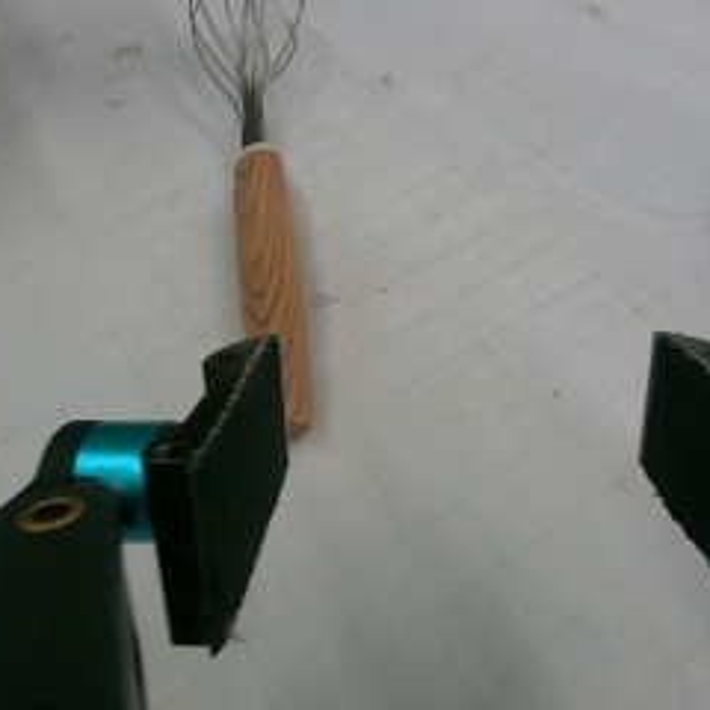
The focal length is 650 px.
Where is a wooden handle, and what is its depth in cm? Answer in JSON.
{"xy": [261, 205], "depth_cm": 22.2}
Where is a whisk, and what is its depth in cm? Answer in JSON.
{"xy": [261, 34], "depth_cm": 35.2}
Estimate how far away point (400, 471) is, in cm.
17.4
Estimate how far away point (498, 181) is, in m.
0.249
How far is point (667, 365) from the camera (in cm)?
10.0
